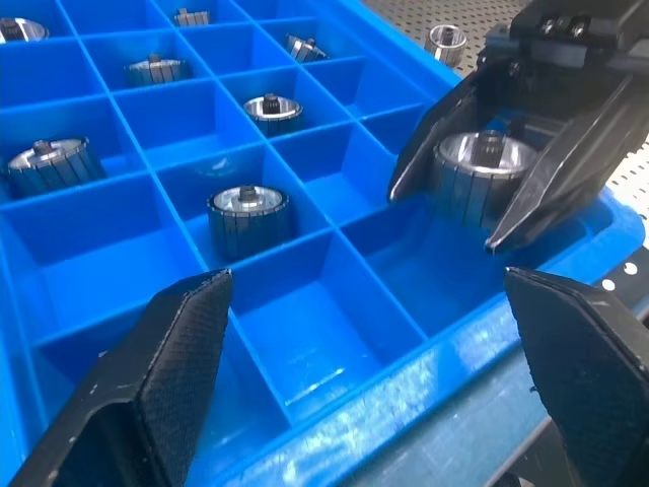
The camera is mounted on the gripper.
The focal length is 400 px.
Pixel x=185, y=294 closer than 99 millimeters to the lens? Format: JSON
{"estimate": true}
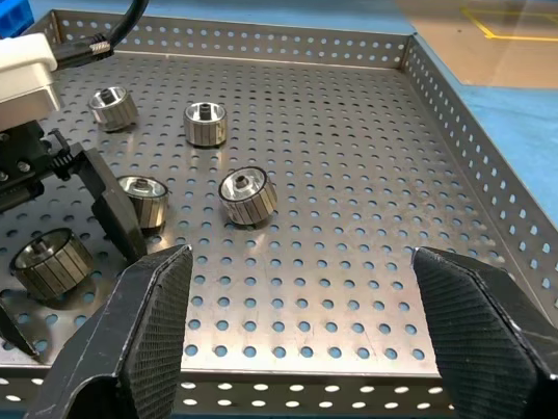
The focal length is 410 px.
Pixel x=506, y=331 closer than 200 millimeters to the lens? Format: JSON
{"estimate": true}
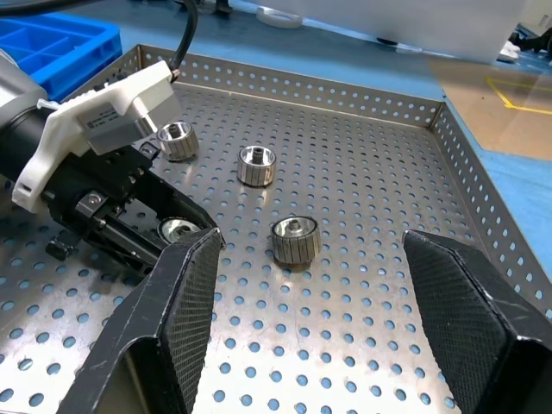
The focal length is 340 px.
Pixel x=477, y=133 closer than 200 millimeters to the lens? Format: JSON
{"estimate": false}
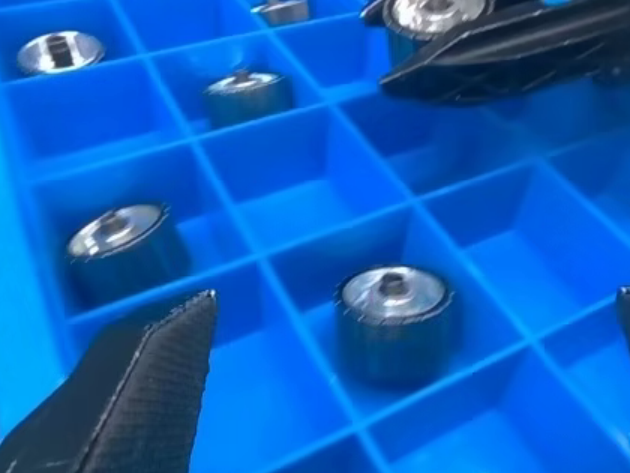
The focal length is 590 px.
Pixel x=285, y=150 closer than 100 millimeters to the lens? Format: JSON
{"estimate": false}
